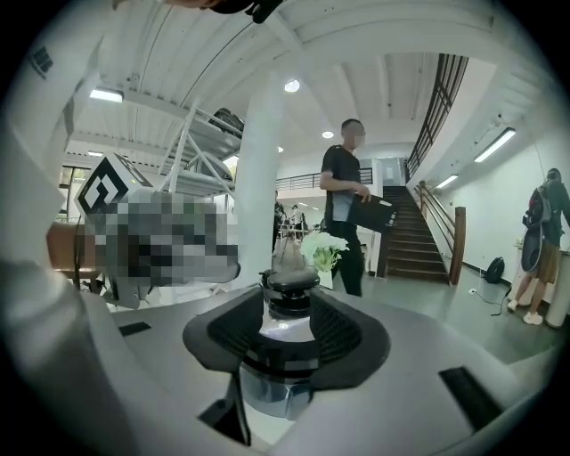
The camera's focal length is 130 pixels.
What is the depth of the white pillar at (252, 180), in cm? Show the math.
True span ~ 30.2 cm
Endpoints: (236, 179), (274, 182)
Span in pixels = sqrt((274 - 236)**2 + (182 - 179)**2) = 38 px
Depth = focal length * true span / span in pixels = 130 * 30.2 / 38 = 103.3 cm
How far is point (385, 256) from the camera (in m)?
2.000
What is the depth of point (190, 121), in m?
0.679
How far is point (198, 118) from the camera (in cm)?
75.3
